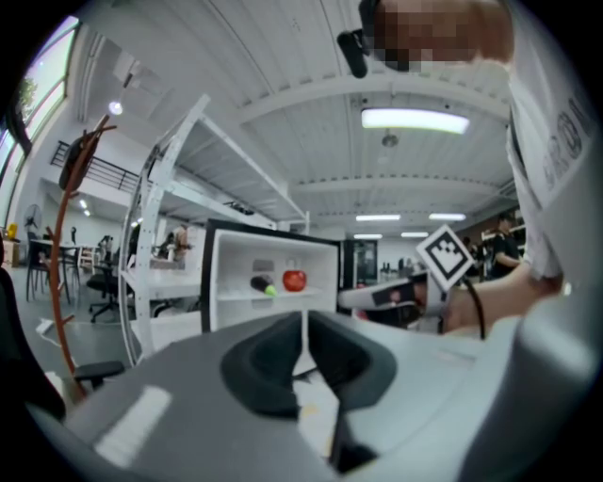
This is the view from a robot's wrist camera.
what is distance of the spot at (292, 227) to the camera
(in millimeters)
~5591 mm
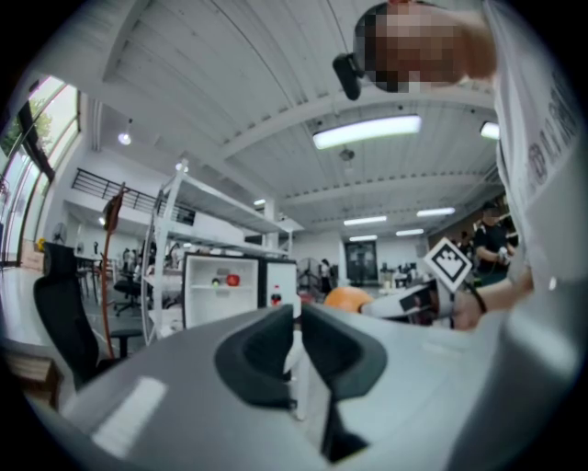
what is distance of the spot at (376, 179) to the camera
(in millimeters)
~2523 mm
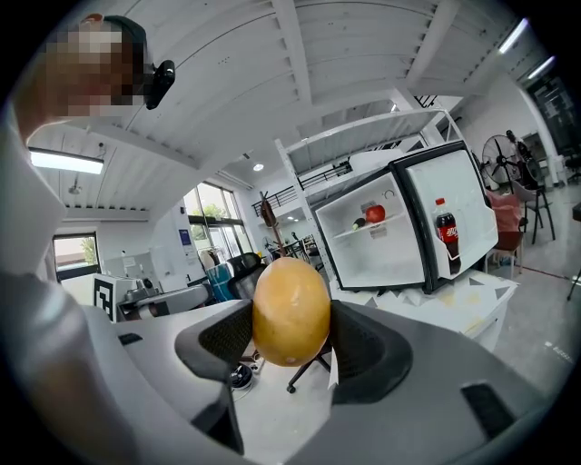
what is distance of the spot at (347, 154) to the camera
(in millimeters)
~1459 mm
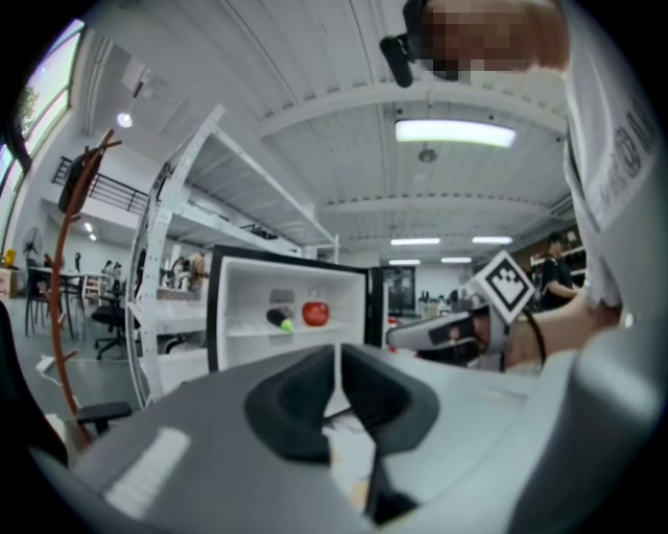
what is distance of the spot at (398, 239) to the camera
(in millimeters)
~3973 mm
